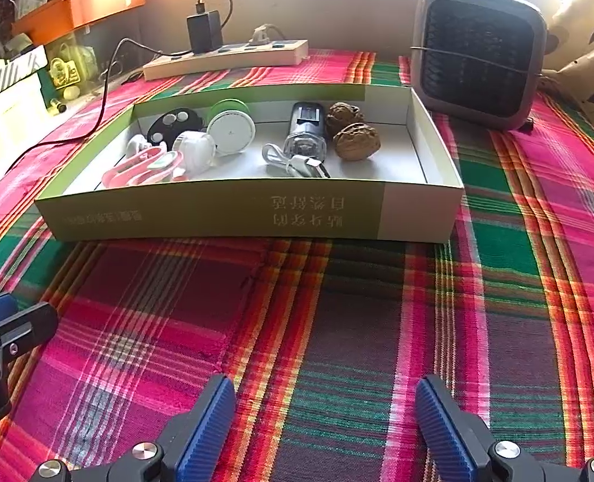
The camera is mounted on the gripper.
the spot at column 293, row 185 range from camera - 0.153 meters.
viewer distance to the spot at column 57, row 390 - 0.120 meters.
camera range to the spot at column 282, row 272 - 0.161 meters.
